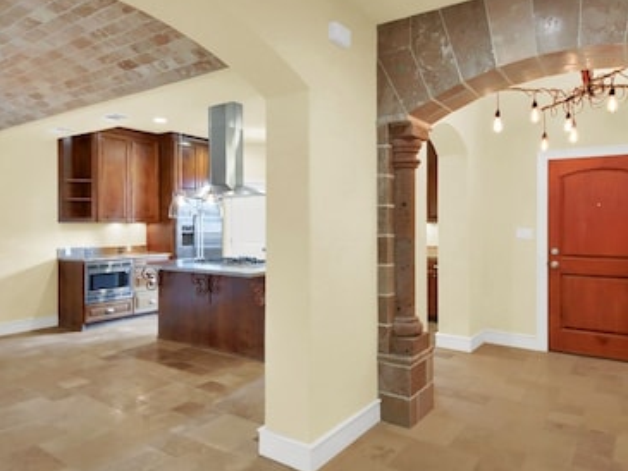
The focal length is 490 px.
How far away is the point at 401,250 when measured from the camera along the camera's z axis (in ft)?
11.2

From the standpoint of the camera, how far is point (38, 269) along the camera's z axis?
21.3 feet

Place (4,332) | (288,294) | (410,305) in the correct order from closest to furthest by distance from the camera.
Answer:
(288,294) → (410,305) → (4,332)

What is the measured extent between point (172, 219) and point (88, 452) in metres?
4.80

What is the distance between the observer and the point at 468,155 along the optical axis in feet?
17.2

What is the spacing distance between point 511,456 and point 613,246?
2.95 metres

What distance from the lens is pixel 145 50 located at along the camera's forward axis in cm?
350

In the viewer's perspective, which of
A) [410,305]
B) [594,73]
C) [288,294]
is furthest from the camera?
[594,73]

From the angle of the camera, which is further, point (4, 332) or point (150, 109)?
point (4, 332)

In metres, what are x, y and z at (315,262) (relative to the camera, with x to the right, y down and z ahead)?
(0.01, 0.15, 2.78)

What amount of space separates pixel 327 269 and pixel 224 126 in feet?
10.1

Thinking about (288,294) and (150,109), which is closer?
(288,294)

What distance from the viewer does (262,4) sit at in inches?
93.9

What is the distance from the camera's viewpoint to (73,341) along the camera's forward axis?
5.71 meters

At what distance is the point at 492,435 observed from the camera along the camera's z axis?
10.5 ft

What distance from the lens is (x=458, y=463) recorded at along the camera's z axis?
2832 mm

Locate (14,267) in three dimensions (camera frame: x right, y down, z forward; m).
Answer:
(-3.88, 0.41, 6.22)

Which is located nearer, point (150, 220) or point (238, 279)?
point (238, 279)

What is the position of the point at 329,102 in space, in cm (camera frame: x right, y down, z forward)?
(9, -79, 289)

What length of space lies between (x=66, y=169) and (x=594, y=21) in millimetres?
6389

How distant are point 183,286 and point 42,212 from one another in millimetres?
2547

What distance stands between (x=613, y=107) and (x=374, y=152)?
2042 millimetres

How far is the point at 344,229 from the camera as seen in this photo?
304 cm
